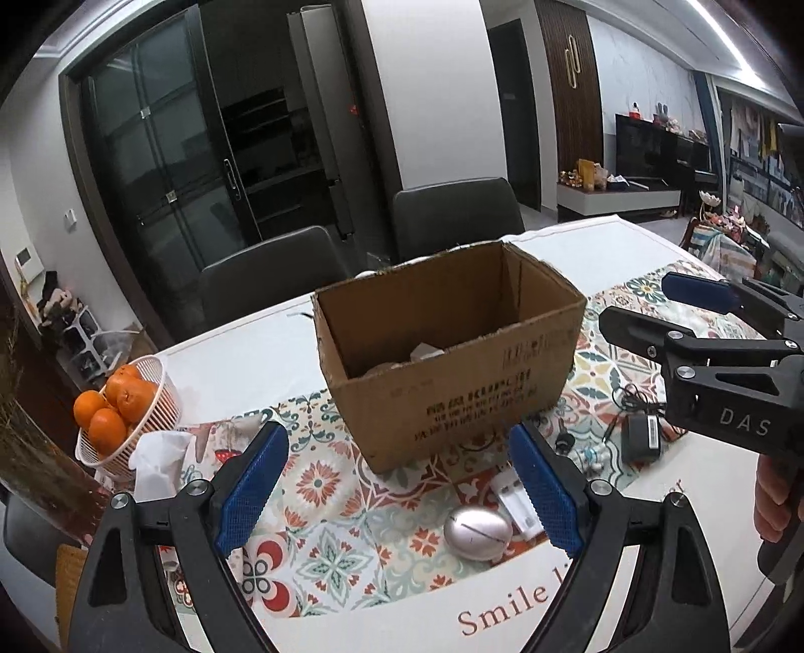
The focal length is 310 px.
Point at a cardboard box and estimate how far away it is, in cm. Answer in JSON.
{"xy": [503, 316], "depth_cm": 39.7}
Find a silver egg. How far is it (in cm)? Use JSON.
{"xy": [478, 534], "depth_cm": 21.6}
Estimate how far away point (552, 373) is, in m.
0.275
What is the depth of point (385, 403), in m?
0.229
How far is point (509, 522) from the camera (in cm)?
22.4
